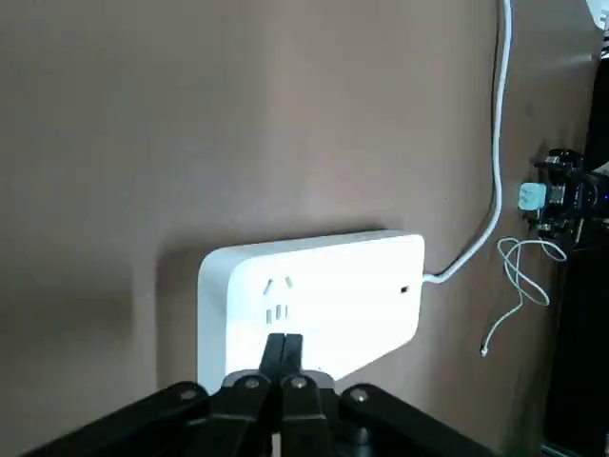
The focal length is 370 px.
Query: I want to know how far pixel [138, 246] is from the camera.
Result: about 158 mm
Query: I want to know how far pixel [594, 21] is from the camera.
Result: about 831 mm
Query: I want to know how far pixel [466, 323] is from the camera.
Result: about 471 mm
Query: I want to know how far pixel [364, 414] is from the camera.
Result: about 94 mm
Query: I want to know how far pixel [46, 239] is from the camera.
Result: about 133 mm
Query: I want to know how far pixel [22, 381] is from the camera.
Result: about 133 mm
